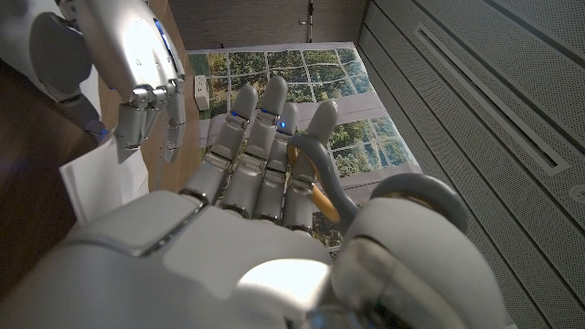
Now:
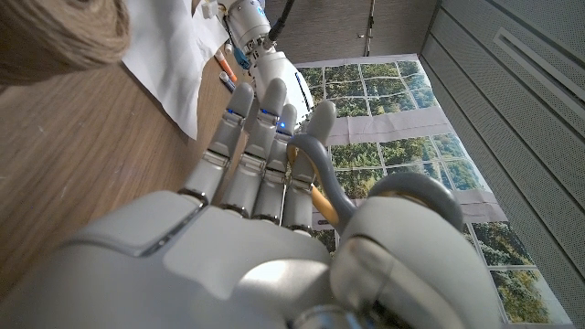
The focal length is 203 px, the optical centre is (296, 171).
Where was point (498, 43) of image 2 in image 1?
[418, 36]
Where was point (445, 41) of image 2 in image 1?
[377, 32]
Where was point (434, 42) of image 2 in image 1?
[368, 32]
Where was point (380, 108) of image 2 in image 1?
[323, 94]
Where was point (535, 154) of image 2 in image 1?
[447, 132]
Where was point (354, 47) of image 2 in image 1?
[296, 34]
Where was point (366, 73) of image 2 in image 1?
[308, 59]
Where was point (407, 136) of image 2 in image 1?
[349, 120]
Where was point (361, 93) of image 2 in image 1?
[305, 79]
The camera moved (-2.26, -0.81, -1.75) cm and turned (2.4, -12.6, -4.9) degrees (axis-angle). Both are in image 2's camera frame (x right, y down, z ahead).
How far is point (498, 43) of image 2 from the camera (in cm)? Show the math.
Match in image 1: (418, 36)
Lens distortion: small, but non-square pixels can throw off triangulation
Depth: about 135.7 cm
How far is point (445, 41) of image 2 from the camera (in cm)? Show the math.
Match in image 1: (377, 32)
Lens distortion: small, but non-square pixels can throw off triangulation
Depth: about 180.3 cm
